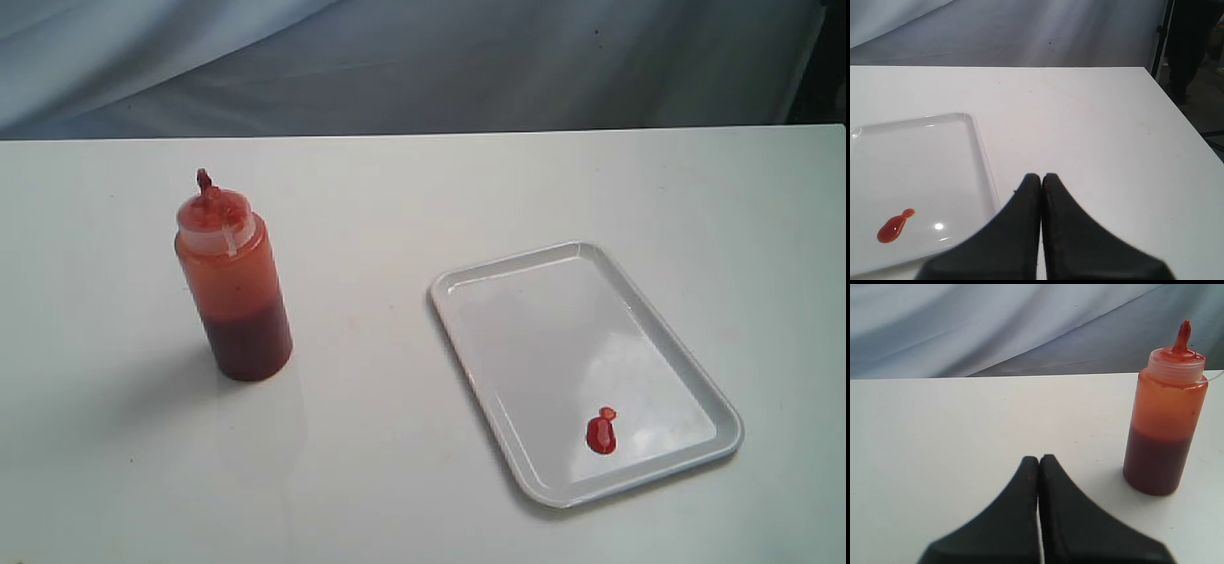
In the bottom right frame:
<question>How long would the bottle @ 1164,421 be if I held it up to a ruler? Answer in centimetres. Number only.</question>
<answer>20.5</answer>
